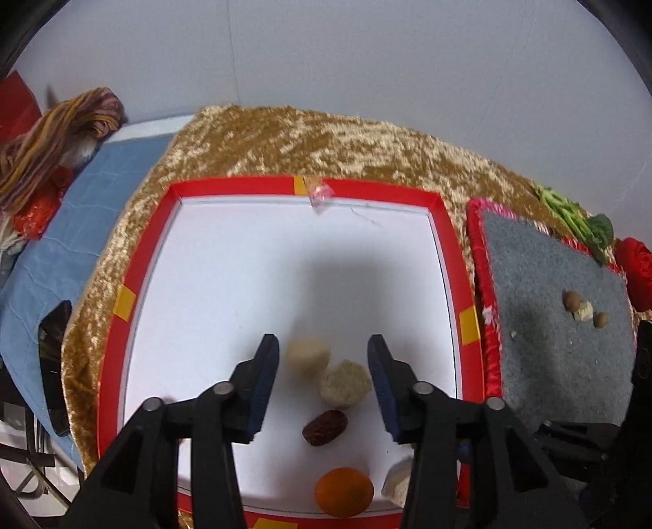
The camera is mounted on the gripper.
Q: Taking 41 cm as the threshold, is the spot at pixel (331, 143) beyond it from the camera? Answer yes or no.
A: No
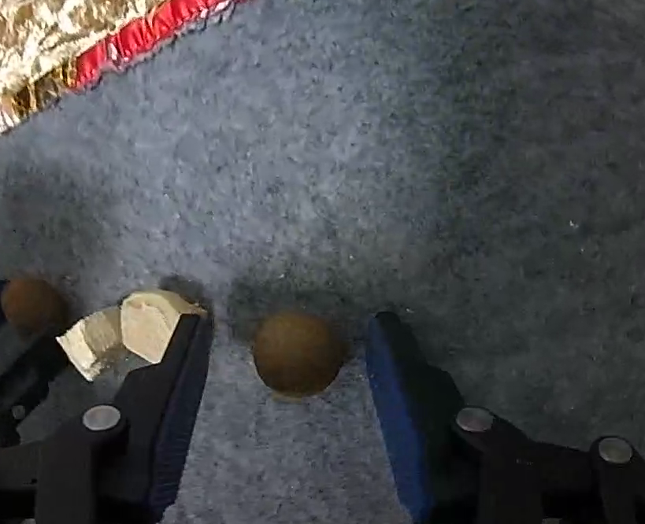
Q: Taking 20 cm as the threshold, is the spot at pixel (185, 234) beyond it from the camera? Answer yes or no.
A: No
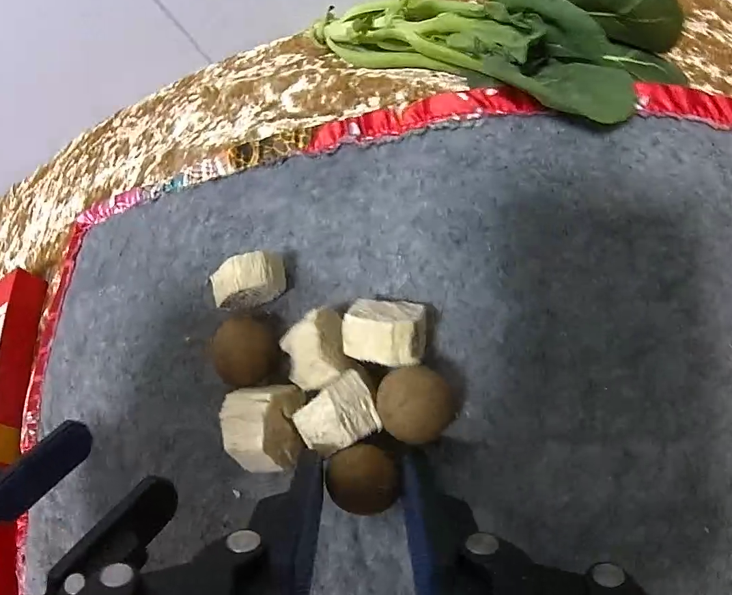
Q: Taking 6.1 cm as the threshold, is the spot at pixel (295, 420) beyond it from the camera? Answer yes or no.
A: Yes
